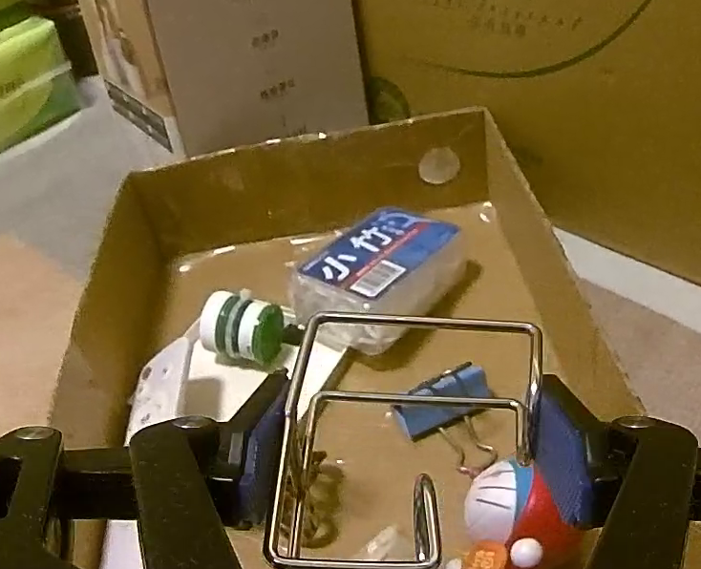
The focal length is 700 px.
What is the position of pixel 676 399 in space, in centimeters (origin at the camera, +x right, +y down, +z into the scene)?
(14.5, 5.4, 29.6)

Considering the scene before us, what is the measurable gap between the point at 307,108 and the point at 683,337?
259mm

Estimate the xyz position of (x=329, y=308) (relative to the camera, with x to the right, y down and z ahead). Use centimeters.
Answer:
(-1.0, 1.1, 33.5)

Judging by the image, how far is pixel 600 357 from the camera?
25.7cm

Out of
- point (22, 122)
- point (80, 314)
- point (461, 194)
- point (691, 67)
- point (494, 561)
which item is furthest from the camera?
point (22, 122)

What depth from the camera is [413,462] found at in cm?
30.0

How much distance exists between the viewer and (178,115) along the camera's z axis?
0.383 m

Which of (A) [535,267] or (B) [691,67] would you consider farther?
(A) [535,267]

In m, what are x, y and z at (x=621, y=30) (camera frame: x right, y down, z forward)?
(0.123, -0.115, 0.295)

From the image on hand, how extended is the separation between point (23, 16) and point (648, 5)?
59.3cm

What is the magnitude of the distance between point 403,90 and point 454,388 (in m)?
0.217

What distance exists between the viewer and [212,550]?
0.070 m

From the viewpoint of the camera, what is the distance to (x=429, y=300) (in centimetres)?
35.0

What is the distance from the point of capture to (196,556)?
0.068m

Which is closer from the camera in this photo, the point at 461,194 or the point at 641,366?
the point at 641,366

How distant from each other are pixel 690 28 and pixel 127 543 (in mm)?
316

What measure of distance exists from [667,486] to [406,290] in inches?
10.18

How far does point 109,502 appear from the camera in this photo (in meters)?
0.092

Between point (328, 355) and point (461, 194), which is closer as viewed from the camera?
point (328, 355)

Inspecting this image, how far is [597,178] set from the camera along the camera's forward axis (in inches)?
14.10

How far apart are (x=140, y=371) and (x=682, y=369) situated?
0.867ft

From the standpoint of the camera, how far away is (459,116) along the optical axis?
0.392 m

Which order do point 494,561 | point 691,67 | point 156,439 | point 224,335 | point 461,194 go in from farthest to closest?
point 461,194 > point 224,335 > point 691,67 > point 494,561 > point 156,439
